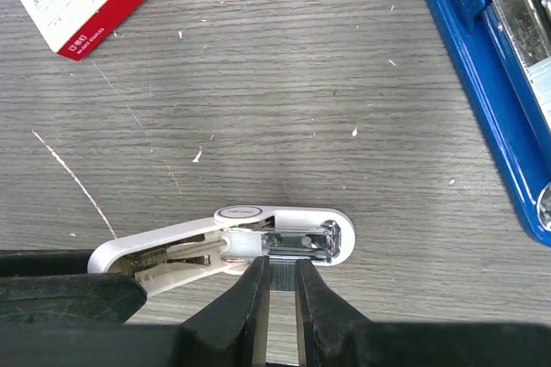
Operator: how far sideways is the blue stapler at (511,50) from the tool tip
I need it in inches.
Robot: right by 3 in
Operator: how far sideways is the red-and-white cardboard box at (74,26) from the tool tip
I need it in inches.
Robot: left by 4 in
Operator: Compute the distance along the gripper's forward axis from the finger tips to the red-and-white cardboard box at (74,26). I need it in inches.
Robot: about 4 in
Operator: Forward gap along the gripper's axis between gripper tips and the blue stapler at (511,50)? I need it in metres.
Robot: about 0.04 m
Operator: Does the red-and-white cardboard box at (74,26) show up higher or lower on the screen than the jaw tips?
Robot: higher
